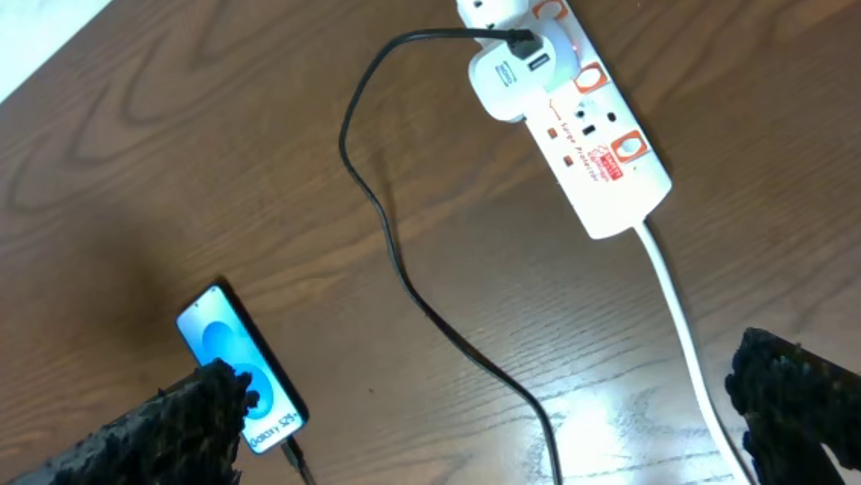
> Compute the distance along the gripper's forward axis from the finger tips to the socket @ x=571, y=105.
0.264 m
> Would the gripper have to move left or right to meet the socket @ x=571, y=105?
Right
